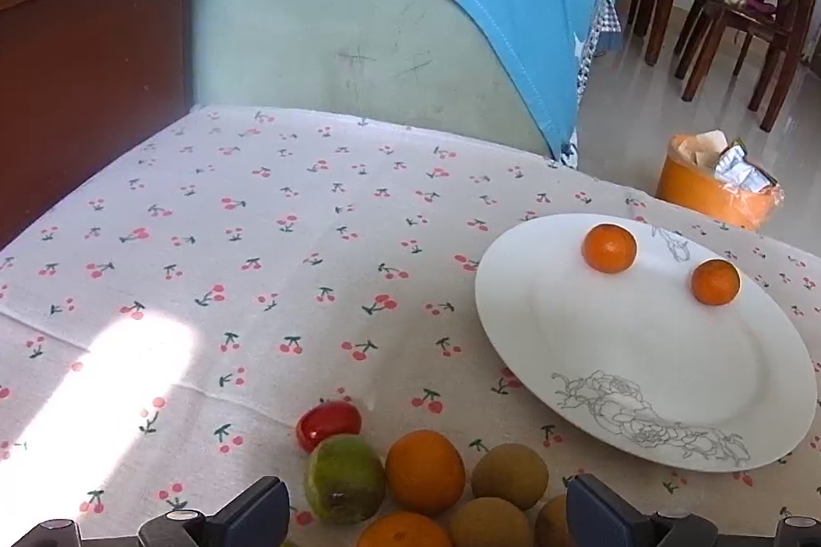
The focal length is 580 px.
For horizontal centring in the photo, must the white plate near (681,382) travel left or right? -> Left.
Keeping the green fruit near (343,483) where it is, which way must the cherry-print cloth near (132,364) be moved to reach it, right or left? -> Right.
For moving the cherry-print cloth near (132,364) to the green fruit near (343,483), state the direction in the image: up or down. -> Down.
